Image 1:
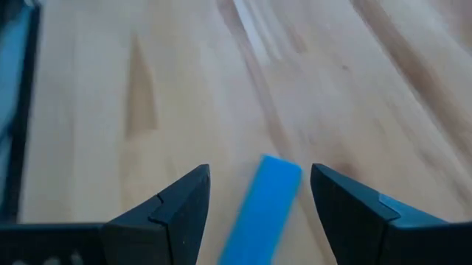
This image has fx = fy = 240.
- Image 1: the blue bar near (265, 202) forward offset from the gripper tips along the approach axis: 0.019 m
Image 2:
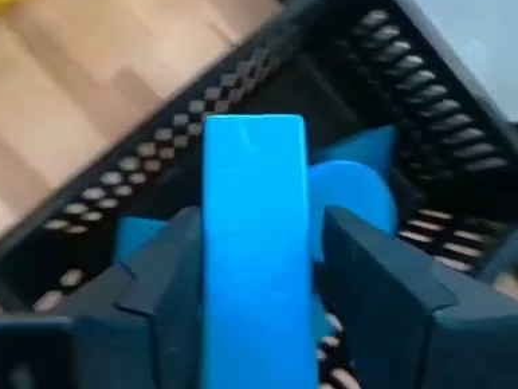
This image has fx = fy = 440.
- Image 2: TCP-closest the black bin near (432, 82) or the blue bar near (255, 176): the blue bar
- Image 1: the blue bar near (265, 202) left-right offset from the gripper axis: 0.005 m to the right
